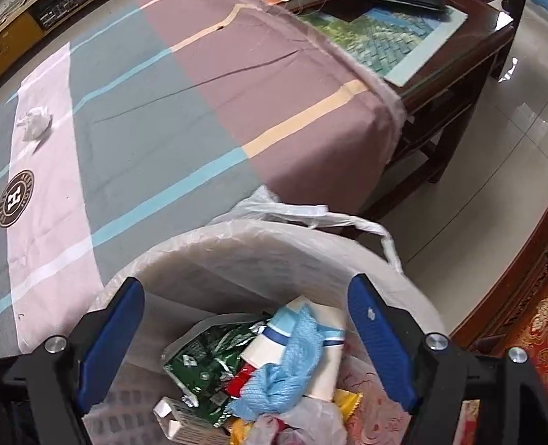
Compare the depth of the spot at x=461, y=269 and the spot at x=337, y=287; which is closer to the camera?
the spot at x=337, y=287
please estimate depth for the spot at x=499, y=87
approx. 30.5 inches
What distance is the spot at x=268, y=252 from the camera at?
approx. 8.7 inches
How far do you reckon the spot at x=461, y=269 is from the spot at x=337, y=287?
approx. 21.2 inches
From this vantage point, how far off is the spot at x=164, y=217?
approx. 9.5 inches
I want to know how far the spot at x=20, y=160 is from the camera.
approx. 12.6 inches
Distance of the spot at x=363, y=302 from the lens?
approx. 4.1 inches
